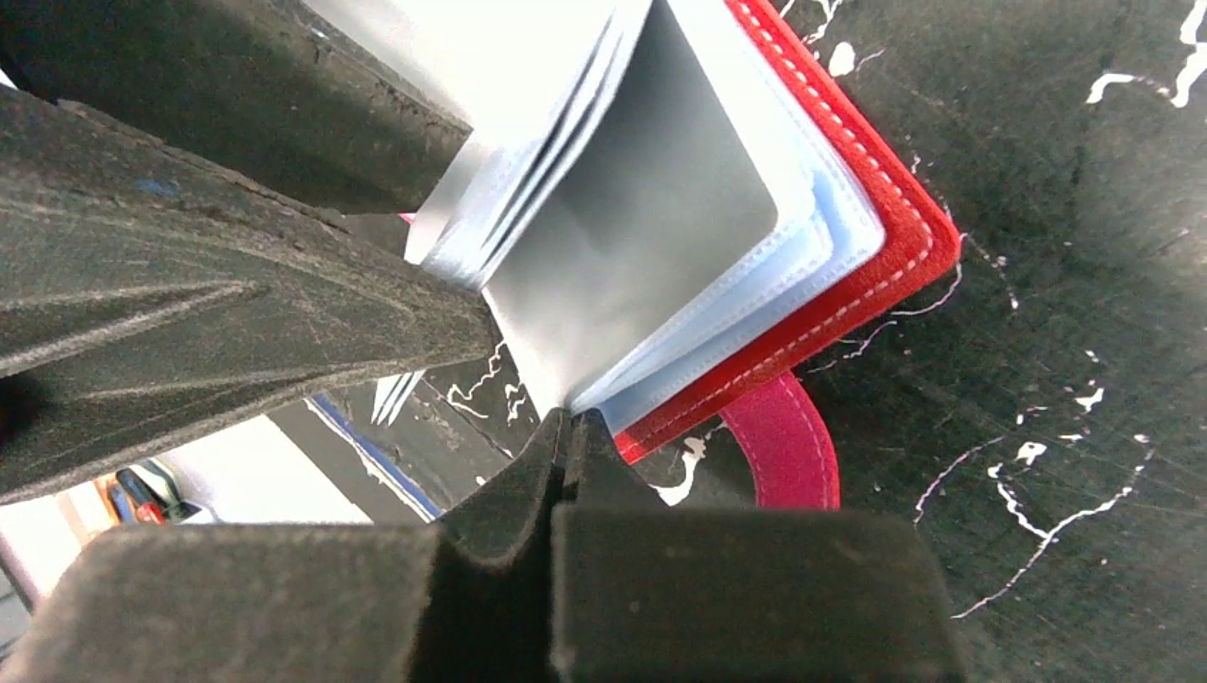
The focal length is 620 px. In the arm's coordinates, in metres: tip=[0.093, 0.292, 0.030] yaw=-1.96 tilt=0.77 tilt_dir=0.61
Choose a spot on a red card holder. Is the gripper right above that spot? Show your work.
Red card holder: pixel (920, 252)
Going straight down, the gripper lands at: (616, 390)
Error right in the image ≈ 0.066 m
Error up in the image ≈ 0.055 m
Image right, in the arm's axes = (cos(yaw), sin(yaw)) = (cos(-1.96), sin(-1.96)) = (-0.379, -0.925)
Image up, in the arm's axes = (-sin(yaw), cos(yaw)) = (0.925, -0.379)
Move = error right × image right + error up × image up = 0.066 × (-0.379, -0.925) + 0.055 × (0.925, -0.379) = (0.026, -0.082) m
Target = tip + move = (0.093, 0.292) + (0.026, -0.082) = (0.119, 0.210) m
Distance to move = √(0.026² + (-0.082)²) = 0.086 m
Lined up (within 0.02 m)? 0.086 ≥ 0.02, so no
